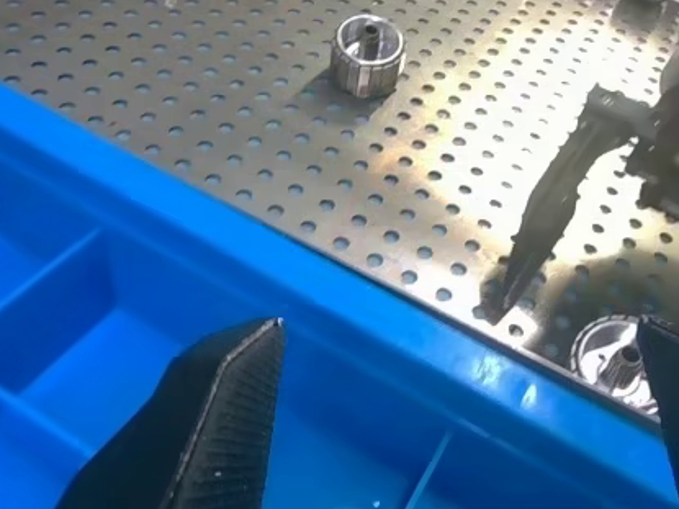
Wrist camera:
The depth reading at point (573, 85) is 35.7 cm.
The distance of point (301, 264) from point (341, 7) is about 26.0 cm.
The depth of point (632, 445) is 13.5 cm.
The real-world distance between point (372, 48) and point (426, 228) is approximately 10.0 cm.
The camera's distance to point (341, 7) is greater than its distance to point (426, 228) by 11.0 cm.
